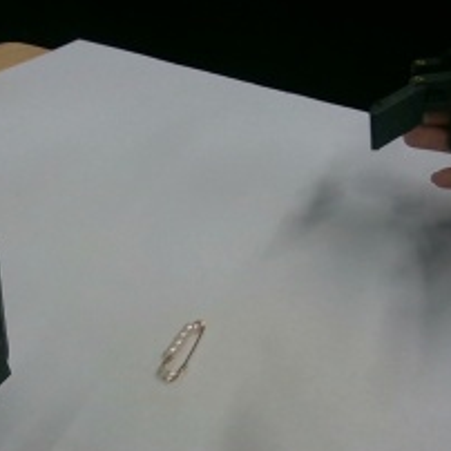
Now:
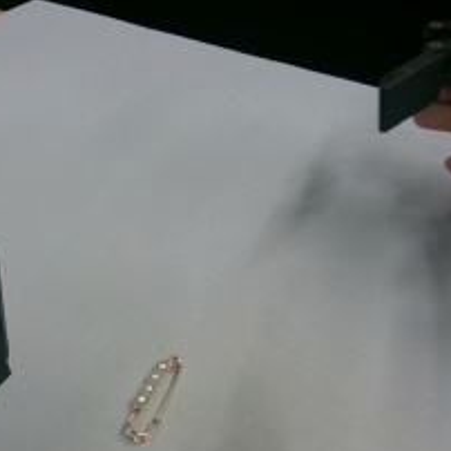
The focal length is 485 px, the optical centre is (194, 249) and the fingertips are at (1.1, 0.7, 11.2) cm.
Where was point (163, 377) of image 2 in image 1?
[189, 336]
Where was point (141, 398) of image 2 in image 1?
[173, 349]
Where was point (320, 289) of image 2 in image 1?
[323, 281]
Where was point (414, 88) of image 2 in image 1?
[400, 113]
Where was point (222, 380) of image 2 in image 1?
[237, 342]
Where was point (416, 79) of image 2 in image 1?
[402, 106]
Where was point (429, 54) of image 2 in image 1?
[413, 86]
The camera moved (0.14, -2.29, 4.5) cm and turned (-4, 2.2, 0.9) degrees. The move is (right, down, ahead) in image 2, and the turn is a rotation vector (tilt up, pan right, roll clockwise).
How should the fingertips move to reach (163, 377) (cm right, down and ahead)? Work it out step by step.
Same point in image 1: (189, 336)
Lens distortion: small
Without the rotation = (189, 336) rotated by (4, -2.2, -0.9) degrees = (172, 302)
Shift in y = 302 − 377 = -75 px
Pixels from centre = 302 − 249 = 53 px
Depth = (focal length × move down − pixels from centre × move ahead) / shift = (485 × (-2.29) − 53 × 4.5) / (-75) = (-1110.65 − 238.5) / (-75) = -1349.15 / (-75) = 18.0 cm
Right of the camera = (x − centre x) × depth / focal length = (163 − 194) × 18.0 / 485 = -1.2 cm
Down from the camera = (y − centre y) × depth / focal length = (377 − 249) × 18.0 / 485 = 4.8 cm
Offset = (right, down, depth) − fingertips = (-1.2, 4.8, 18.0) − (1.1, 0.7, 11.2) = (-2.3, 4.1, 6.8) cm
Between the fingers? no
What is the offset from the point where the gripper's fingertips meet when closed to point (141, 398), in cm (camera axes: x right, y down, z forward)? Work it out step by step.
Same point in image 1: (173, 349)
Lens distortion: small
Without the rotation = (173, 349) rotated by (4, -2.2, -0.9) degrees = (156, 315)
Shift in y = 315 − 398 = -83 px
Pixels from centre = 315 − 249 = 66 px
Depth = (focal length × move down − pixels from centre × move ahead) / shift = (485 × (-2.29) − 66 × 4.5) / (-83) = (-1110.65 − 297) / (-83) = -1407.65 / (-83) = 17.0 cm
Right of the camera = (x − centre x) × depth / focal length = (141 − 194) × 17.0 / 485 = -1.9 cm
Down from the camera = (y − centre y) × depth / focal length = (398 − 249) × 17.0 / 485 = 5.2 cm
Offset = (right, down, depth) − fingertips = (-1.9, 5.2, 17.0) − (1.1, 0.7, 11.2) = (-3.0, 4.5, 5.8) cm
Between the fingers? no
